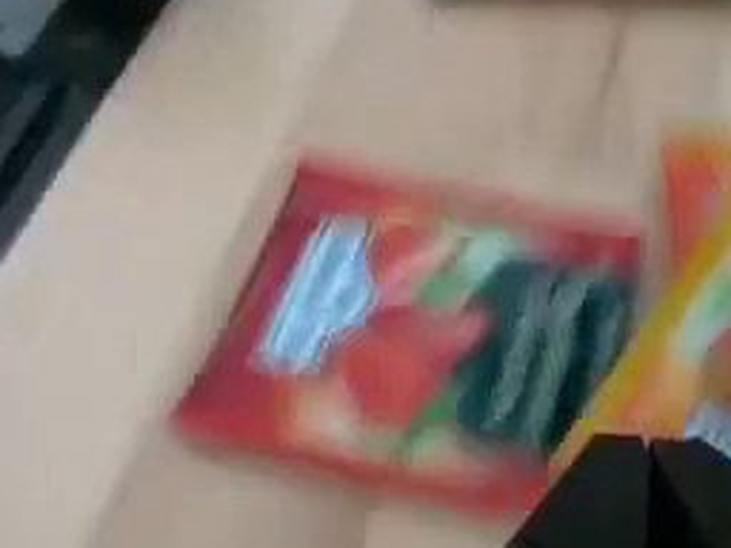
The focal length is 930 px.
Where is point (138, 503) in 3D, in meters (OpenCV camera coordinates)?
(-0.039, 0.041, 0.174)

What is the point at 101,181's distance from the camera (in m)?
0.215

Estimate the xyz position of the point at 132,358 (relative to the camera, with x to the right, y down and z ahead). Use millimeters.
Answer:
(-43, 16, 190)

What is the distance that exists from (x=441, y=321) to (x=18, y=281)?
0.088m

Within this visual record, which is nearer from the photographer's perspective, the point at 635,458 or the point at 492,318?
the point at 635,458

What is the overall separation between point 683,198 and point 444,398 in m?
0.066

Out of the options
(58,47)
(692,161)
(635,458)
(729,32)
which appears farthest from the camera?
(58,47)

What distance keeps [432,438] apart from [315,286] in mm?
39

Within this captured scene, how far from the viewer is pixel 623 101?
0.206m

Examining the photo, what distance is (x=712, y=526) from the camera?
0.240 feet

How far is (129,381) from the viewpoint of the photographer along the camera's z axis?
18.7 centimetres

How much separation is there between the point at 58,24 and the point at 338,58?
0.224ft

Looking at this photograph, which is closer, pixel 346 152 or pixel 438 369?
pixel 438 369

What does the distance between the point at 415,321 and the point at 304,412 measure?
0.027 meters

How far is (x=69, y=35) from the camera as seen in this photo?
23.9cm

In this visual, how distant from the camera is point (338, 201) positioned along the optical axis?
0.197m

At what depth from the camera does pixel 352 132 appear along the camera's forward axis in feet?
0.699

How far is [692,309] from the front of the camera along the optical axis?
17.0 cm

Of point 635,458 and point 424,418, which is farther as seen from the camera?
point 424,418

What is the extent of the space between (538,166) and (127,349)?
0.300ft

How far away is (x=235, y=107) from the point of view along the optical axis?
8.74 inches

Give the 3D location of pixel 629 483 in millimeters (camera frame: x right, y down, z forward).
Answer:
(25, 20, 83)

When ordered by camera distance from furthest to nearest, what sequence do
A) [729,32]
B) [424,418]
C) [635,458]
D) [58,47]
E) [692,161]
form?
[58,47] > [729,32] > [692,161] > [424,418] > [635,458]
